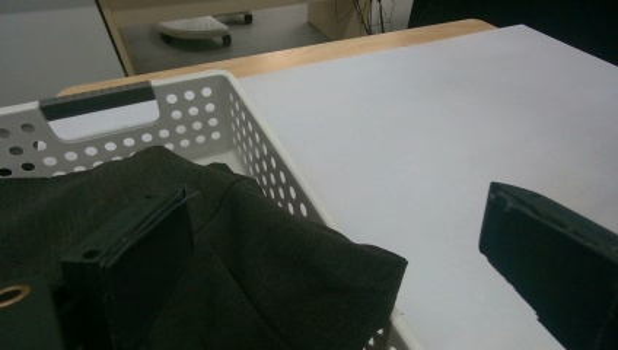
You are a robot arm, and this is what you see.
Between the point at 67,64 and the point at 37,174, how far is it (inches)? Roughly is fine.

51 in

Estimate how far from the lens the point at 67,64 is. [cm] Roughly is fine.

123 cm

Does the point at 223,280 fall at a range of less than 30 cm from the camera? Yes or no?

Yes

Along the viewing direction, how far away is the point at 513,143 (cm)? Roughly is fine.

36 cm

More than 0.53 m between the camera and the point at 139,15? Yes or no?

Yes

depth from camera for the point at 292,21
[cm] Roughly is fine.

216 cm

